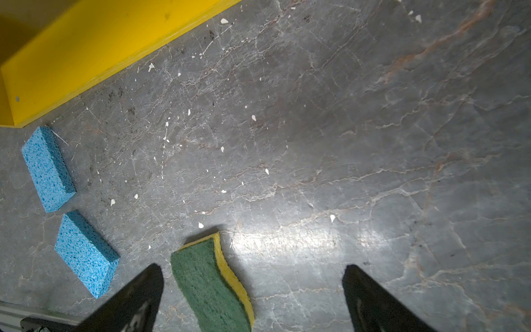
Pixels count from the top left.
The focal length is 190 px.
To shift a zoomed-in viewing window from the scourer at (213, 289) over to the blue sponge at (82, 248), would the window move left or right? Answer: left
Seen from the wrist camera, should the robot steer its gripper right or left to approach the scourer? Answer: left
